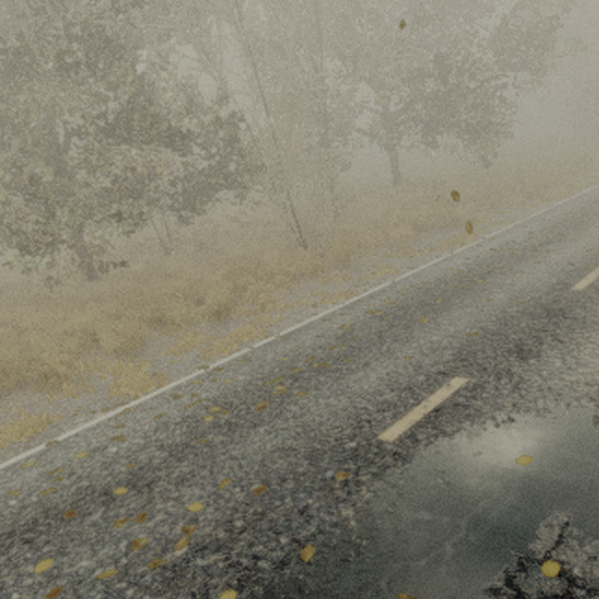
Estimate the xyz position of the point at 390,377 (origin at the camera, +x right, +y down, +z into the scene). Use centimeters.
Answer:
(106, 93, 669)

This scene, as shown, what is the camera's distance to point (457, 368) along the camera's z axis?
660cm

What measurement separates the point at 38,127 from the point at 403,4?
20.5 m

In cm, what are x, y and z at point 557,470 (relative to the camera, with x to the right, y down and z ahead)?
(204, 136, 439)

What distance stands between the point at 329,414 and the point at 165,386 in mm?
2826

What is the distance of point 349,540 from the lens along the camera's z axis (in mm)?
3996

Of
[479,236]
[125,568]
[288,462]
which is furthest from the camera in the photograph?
[479,236]

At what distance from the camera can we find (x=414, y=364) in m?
6.94

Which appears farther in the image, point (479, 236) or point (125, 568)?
point (479, 236)

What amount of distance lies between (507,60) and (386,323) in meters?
18.2

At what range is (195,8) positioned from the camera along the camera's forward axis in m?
16.9

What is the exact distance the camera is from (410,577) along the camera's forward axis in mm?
3537

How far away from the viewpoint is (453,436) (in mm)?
5136

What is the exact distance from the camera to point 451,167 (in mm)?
32351

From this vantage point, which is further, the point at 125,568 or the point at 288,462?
the point at 288,462

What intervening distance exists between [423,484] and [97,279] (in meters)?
13.8

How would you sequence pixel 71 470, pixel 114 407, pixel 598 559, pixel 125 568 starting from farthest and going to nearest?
pixel 114 407
pixel 71 470
pixel 125 568
pixel 598 559

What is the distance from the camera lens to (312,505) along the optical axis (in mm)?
4482

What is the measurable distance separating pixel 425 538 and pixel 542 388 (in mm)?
2585

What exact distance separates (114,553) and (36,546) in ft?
2.50

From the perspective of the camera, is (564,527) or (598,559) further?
(564,527)

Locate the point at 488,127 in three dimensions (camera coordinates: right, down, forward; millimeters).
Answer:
(7336, -6427, 23290)

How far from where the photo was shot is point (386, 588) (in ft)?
11.4
